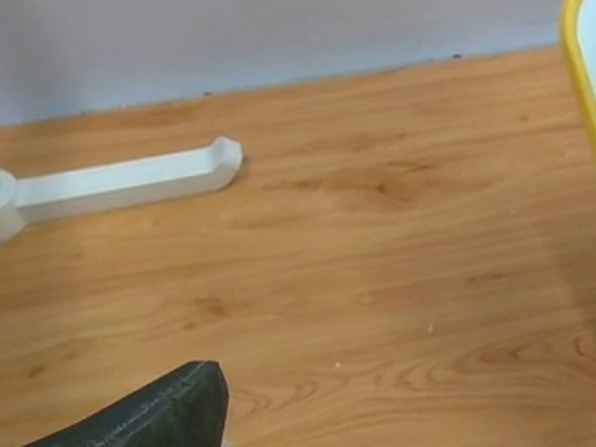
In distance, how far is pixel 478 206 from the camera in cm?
58.2

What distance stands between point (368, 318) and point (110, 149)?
0.277 meters

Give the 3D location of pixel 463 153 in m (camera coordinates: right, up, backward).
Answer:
(0.132, 0.056, -0.630)

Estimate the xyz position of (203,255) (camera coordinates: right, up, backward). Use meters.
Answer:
(-0.063, -0.023, -0.580)

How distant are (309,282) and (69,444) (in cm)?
44.4

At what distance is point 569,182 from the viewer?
0.589 meters

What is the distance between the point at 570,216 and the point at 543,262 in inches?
2.08

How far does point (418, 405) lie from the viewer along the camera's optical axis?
466mm

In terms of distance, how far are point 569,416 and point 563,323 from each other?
0.071 m

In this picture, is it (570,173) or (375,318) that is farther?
(570,173)

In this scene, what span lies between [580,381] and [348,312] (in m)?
0.156

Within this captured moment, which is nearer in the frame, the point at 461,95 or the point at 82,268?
the point at 82,268

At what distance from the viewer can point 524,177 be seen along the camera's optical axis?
59.9 centimetres

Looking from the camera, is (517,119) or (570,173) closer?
(570,173)

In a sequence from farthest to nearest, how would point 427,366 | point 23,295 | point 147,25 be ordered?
1. point 147,25
2. point 23,295
3. point 427,366

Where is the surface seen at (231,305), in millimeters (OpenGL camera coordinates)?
(-42, -54, -543)

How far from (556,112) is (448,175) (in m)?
0.122

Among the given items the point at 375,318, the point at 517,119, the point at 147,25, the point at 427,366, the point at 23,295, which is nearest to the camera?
the point at 427,366

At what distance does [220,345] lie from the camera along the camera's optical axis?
519 mm

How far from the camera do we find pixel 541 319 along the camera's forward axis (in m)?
0.499

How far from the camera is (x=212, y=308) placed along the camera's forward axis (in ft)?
1.782

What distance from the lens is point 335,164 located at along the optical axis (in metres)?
0.637

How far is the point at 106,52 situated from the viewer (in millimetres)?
708
